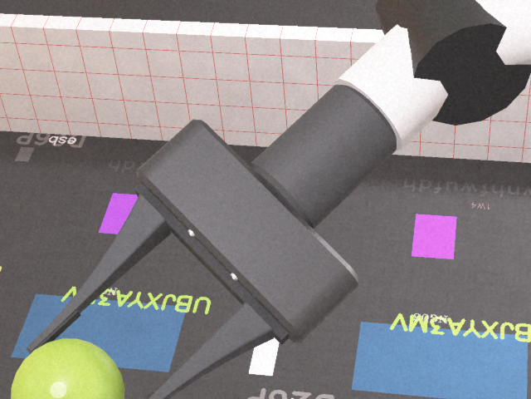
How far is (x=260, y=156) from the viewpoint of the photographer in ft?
2.127

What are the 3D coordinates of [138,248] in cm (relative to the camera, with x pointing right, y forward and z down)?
(-7.0, 63.7, 2.7)

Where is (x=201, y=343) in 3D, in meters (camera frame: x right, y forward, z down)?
(-0.057, 1.034, 0.128)

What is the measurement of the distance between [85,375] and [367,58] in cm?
23.5

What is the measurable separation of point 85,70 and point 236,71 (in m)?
0.157

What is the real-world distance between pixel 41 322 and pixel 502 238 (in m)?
0.437

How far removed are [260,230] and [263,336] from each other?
5.7 centimetres

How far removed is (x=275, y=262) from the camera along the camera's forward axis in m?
0.628

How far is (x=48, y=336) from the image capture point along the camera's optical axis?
0.631 metres

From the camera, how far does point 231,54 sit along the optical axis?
1132 millimetres

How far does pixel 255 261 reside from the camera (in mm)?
628

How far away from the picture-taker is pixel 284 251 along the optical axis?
2.065 ft

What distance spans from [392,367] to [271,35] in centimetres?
33.8

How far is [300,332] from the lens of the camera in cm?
62.2

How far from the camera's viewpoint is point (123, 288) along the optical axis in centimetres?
108.7

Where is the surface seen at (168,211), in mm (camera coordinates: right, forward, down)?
(-54, 645, 7)

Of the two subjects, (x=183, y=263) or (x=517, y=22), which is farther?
(x=183, y=263)

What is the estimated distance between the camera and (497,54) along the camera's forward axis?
645 mm

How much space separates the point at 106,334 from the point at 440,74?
507 millimetres

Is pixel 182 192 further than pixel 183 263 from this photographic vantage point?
No

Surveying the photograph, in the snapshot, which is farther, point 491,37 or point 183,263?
point 183,263
